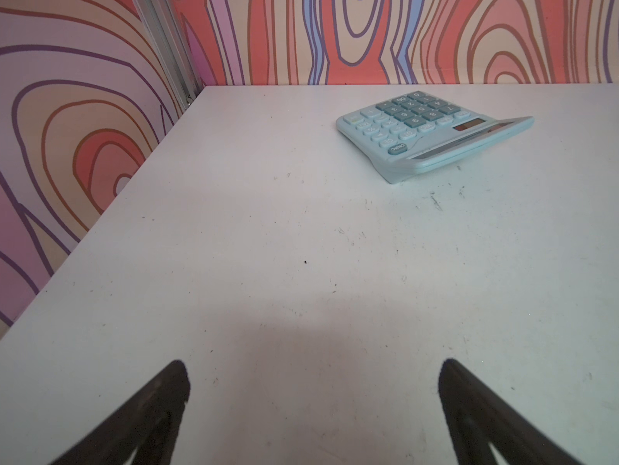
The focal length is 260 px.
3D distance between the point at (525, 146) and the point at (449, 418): 275 mm
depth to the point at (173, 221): 237 mm
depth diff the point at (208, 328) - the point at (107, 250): -48 mm
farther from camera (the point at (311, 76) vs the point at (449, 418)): the point at (311, 76)
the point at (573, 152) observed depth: 245 mm
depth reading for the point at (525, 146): 256 mm
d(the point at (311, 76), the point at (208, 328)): 372 mm
